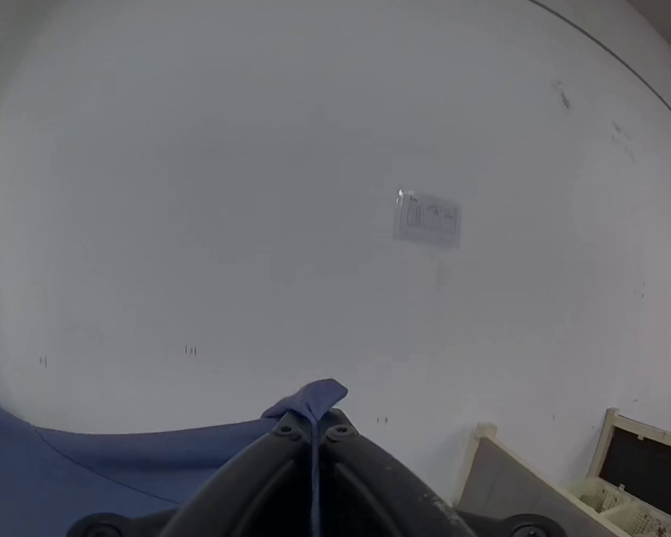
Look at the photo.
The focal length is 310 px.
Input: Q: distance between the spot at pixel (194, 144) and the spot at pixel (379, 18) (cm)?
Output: 92.9
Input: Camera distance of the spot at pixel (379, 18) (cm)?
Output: 100.3
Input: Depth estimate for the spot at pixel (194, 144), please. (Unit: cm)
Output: 87.9
